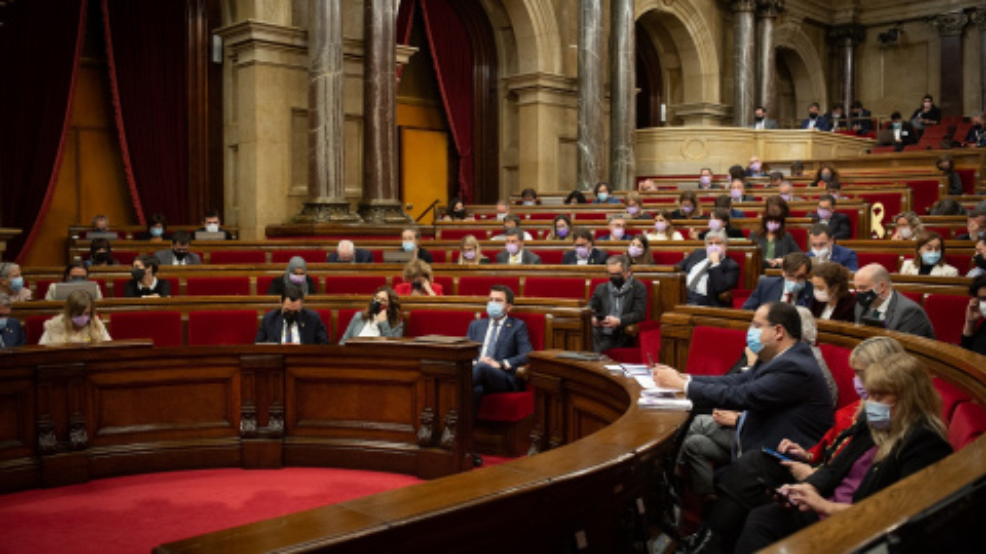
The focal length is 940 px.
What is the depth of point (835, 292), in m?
4.863
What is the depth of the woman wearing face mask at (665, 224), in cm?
869.1
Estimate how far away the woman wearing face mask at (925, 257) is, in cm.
604.7
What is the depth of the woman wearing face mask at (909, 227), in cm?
737.9
